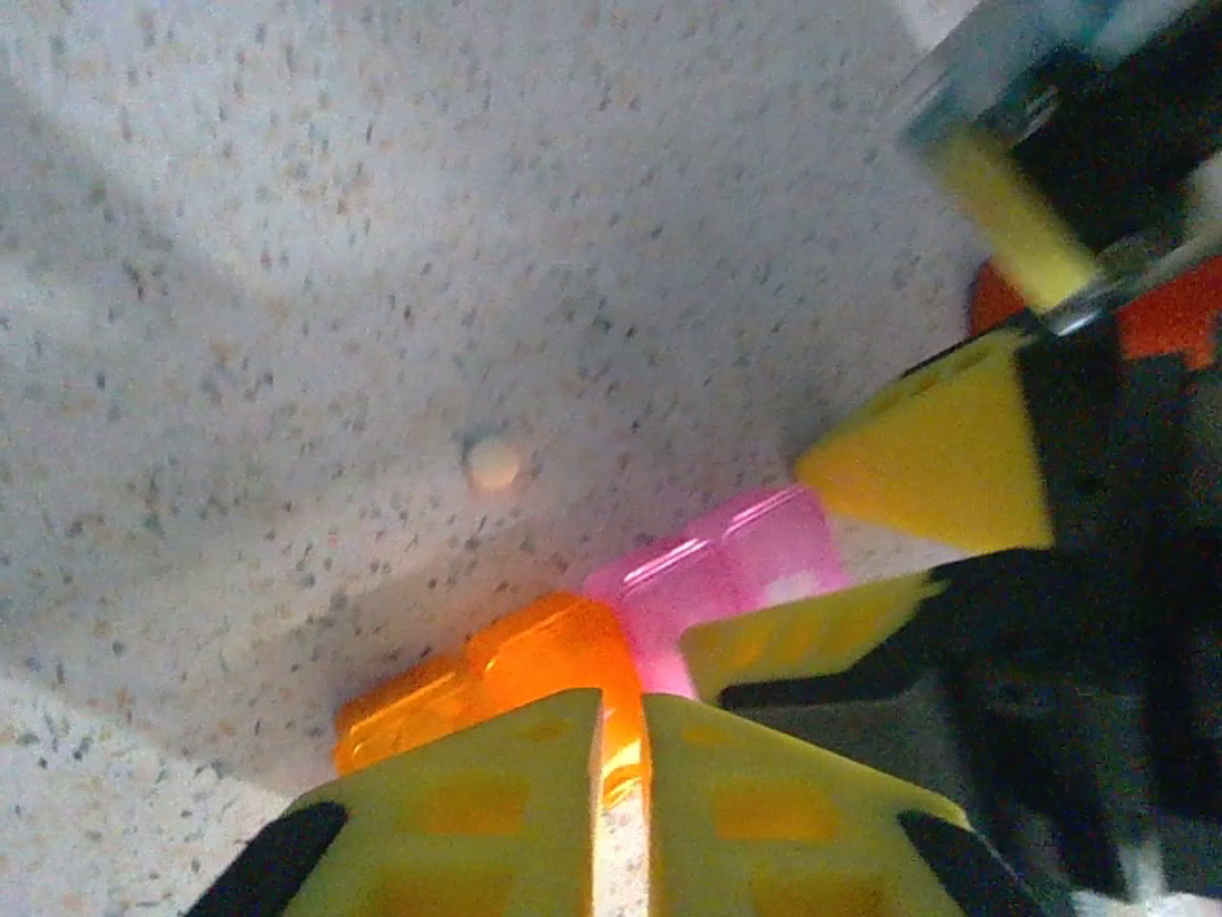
### In this picture, how far from the camera is the strip at (631, 621)?
Roughly 0.151 metres.

### What gripper opening do I need for the pill at (495, 463)?
My estimate is 0.012 metres.

### The strip at (631, 621) from the pill at (495, 463), distance?
Straight line: 0.044 metres.

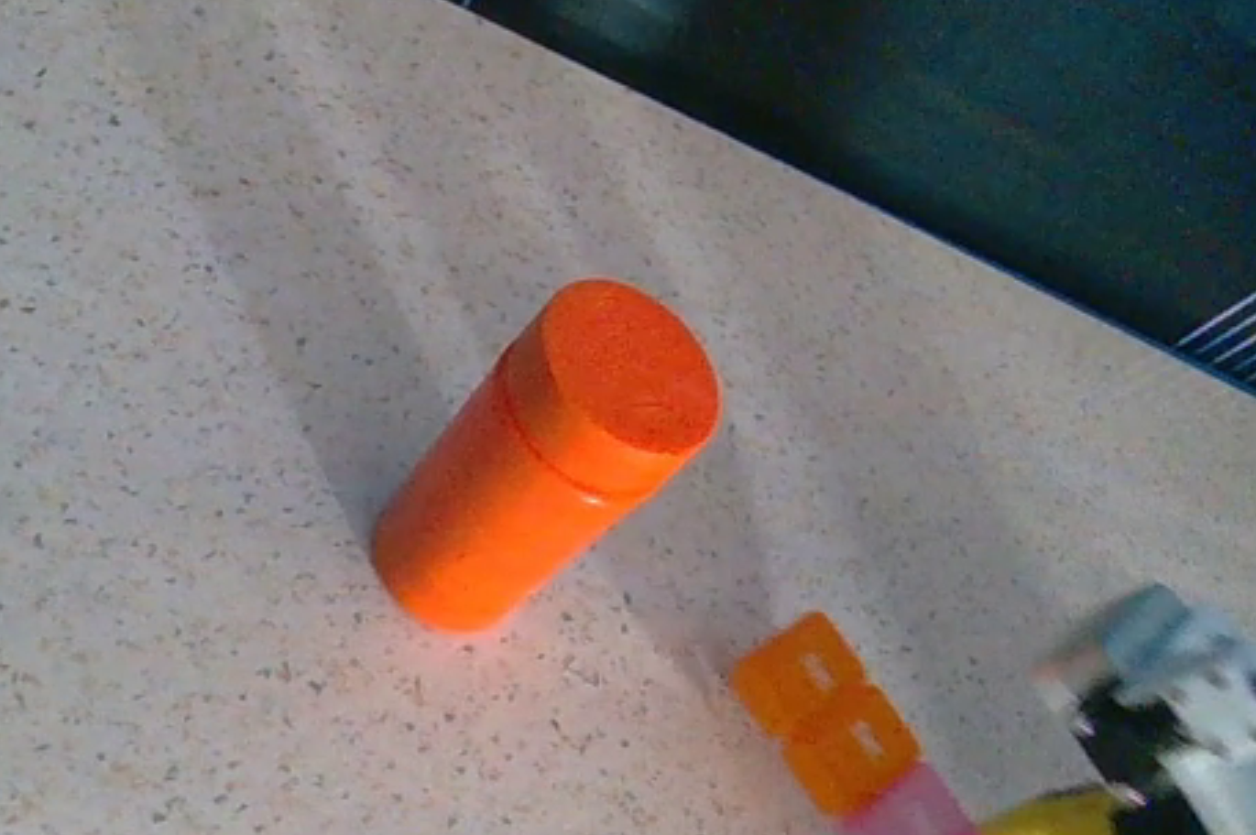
### In this picture, how far from the camera is the containers at (861, 756)?
Roughly 0.331 metres.

### What gripper opening do I need for the orange bottle at (545, 457)?
My estimate is 0.048 metres.

### The orange bottle at (545, 457) from the containers at (861, 756), distance?
Straight line: 0.153 metres.

